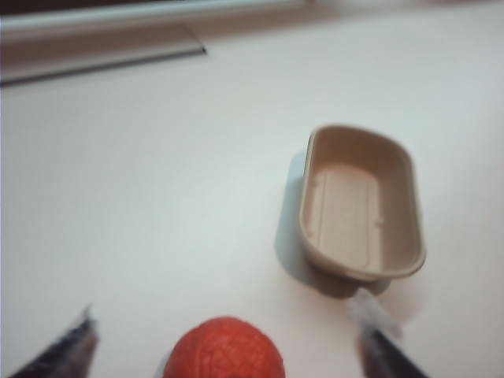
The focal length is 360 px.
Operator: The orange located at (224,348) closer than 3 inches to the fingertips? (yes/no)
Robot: No.
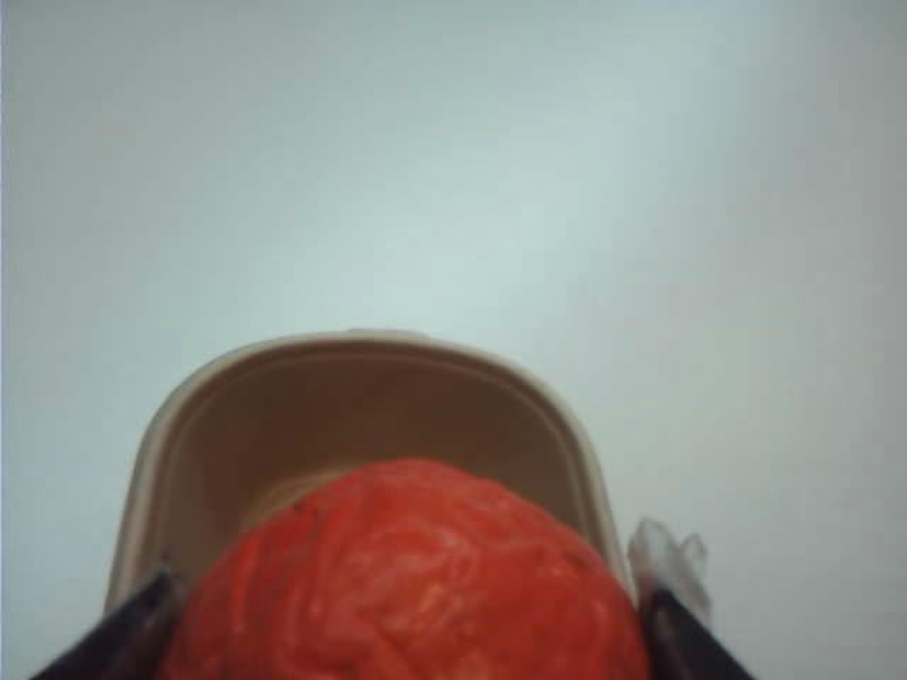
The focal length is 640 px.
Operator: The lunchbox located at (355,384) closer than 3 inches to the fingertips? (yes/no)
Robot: No.
